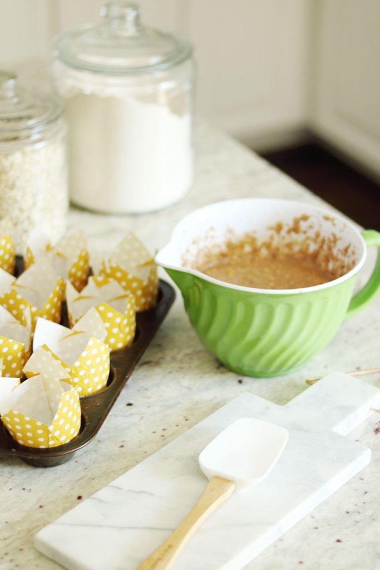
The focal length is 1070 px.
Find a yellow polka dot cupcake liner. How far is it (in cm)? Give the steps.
Location: (73, 353)
Edge pixels: (34, 337), (109, 366)
Size in the image = √((109 - 34)² + (366 - 337)²) = 80 px
True size ≈ 7.4 cm
Distance from the camera = focal length · true size / size in the image = 1070 · 7.4 / 80 = 99.0 cm
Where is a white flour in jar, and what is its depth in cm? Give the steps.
Location: (126, 153)
Edge pixels: (68, 123), (190, 183)
Size in the image = √((190 - 68)² + (183 - 123)²) = 136 px
True size ≈ 16.6 cm
Distance from the camera = focal length · true size / size in the image = 1070 · 16.6 / 136 = 130.6 cm
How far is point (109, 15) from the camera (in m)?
1.277
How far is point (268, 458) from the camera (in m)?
0.918
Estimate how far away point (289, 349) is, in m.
1.021
